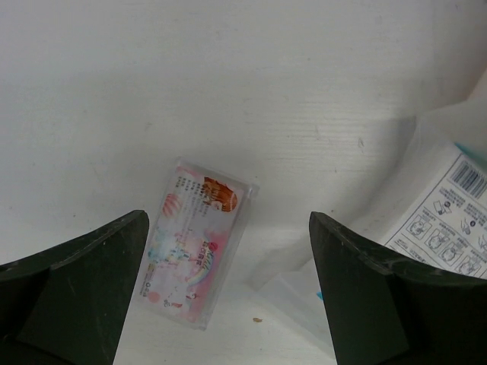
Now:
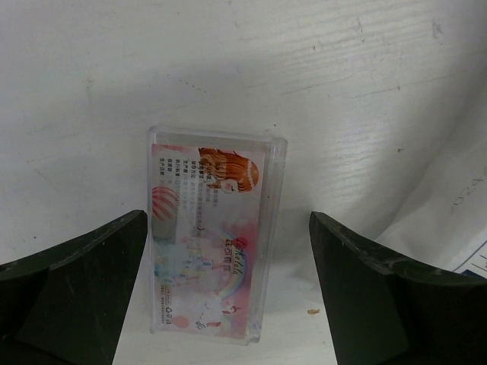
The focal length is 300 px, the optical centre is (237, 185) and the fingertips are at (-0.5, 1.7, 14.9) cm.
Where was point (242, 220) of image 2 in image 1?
[218, 230]
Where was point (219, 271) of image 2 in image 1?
[193, 264]
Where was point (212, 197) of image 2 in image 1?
[203, 210]
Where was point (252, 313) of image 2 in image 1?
[206, 303]
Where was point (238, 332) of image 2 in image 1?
[192, 316]
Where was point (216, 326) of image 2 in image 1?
[178, 307]
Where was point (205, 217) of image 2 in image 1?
[195, 222]
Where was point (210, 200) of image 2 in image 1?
[201, 211]
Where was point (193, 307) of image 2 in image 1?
[166, 287]
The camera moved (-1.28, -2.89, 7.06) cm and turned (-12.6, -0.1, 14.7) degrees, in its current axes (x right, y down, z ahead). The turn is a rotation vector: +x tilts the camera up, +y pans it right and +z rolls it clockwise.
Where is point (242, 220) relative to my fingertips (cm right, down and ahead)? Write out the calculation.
In image 1: (218, 230)
Lens distortion: small
With the camera's turn undone = (218, 230) rotated by (12.6, 0.1, -14.7) degrees = (222, 168)
Disparity in y = 168 - 220 = -52 px
Pixels from centre = 168 - 185 = -17 px
Depth = (focal length · move down - pixels from centre · move ahead) / disparity = (300 · (-2.89) - (-17) · 7.06) / (-52) = (-867 - (-120.02)) / (-52) = -746.98 / (-52) = 14.4 cm
Right of the camera = (x - centre x) · depth / focal length = (242 - 237) · 14.4 / 300 = 0.2 cm
Down from the camera = (y - centre y) · depth / focal length = (220 - 185) · 14.4 / 300 = 1.7 cm
From the fingertips = (right, down, depth) - fingertips = (0.2, 1.7, 14.4) - (-0.5, 1.7, 14.9) = (0.7, 0.0, -0.5) cm
Between the fingers? yes
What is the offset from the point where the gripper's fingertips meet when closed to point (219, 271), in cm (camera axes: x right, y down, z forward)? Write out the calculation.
In image 1: (193, 264)
Lens distortion: small
With the camera's turn undone = (193, 264) rotated by (12.6, 0.1, -14.7) degrees = (208, 205)
Disparity in y = 205 - 271 = -66 px
Pixels from centre = 205 - 185 = 20 px
Depth = (focal length · move down - pixels from centre · move ahead) / disparity = (300 · (-2.89) - 20 · 7.06) / (-66) = (-867 - 141.2) / (-66) = -1008.2 / (-66) = 15.3 cm
Right of the camera = (x - centre x) · depth / focal length = (219 - 237) · 15.3 / 300 = -0.9 cm
Down from the camera = (y - centre y) · depth / focal length = (271 - 185) · 15.3 / 300 = 4.4 cm
From the fingertips = (right, down, depth) - fingertips = (-0.9, 4.4, 15.3) - (-0.5, 1.7, 14.9) = (-0.4, 2.7, 0.4) cm
Between the fingers? no
